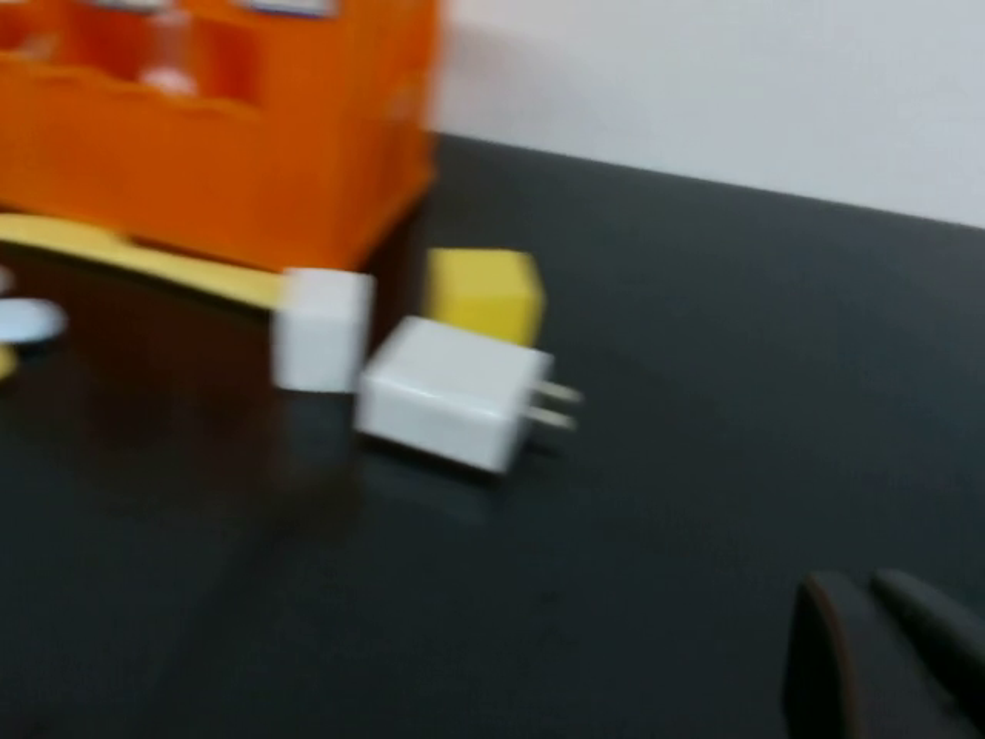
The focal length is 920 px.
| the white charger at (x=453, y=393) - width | 0.05 metres |
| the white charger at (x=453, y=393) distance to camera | 0.31 metres |
